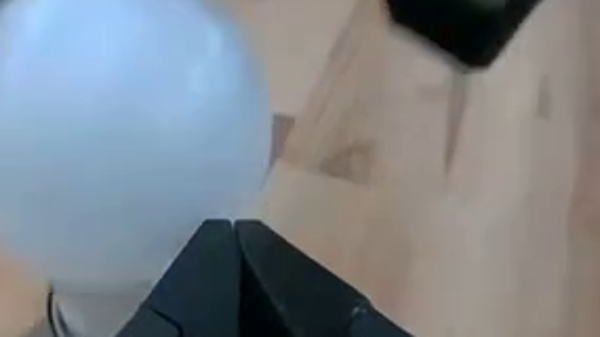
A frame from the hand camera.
Q: How far does point 386,87 sit from point 333,36 (cm)?
A: 4.7 centimeters
Q: Give me the depth of point 32,156. Answer in cm.
A: 11.7 centimeters
Q: Point 386,87 — depth (cm)?
A: 34.3 centimeters
Q: Along the viewing direction, how far away is point 333,36 (cm)?
A: 37.0 centimeters
Q: need distance point 588,70 to point 584,121
Answer in cm.
A: 4.3 centimeters
Q: What's the depth to point 588,70 (cm)?
A: 36.8 centimeters
Q: Depth of point 350,41 from the viewer (cm)?
A: 37.0 centimeters
